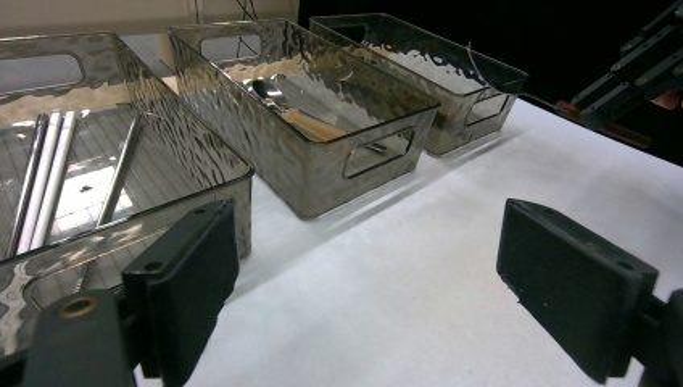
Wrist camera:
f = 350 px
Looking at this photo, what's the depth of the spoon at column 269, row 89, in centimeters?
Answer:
About 42.0 cm
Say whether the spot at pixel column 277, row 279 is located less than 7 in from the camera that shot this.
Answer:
Nope
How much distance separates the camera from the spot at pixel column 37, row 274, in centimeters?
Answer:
About 15.3 cm
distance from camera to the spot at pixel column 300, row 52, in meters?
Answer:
About 0.464 m
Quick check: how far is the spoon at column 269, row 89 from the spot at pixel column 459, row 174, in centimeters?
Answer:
About 24.2 cm
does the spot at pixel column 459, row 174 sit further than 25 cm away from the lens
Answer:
Yep
